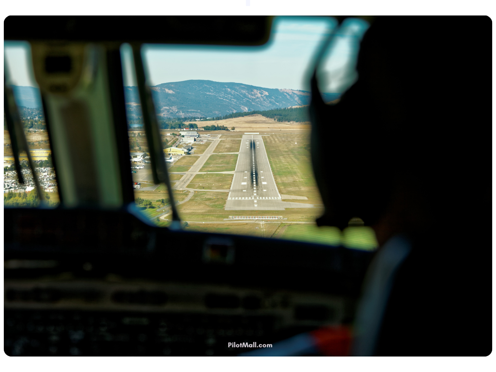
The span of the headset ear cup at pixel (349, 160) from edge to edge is 8.2 cm.
